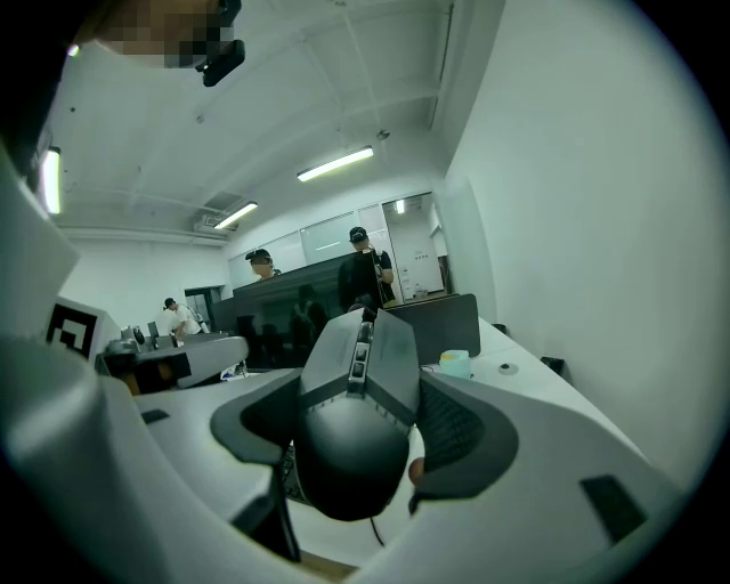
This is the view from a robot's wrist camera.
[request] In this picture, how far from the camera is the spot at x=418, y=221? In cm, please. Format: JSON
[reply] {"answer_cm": 286.2}
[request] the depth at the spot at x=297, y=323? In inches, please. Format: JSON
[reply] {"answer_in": 21.8}
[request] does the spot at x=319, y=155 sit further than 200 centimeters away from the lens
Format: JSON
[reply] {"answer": true}
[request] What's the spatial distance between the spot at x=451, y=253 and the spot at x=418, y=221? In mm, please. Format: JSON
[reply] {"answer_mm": 805}
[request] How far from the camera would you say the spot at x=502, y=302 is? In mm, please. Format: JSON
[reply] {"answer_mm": 1640}
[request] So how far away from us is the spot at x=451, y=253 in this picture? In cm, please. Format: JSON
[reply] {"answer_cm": 266.1}
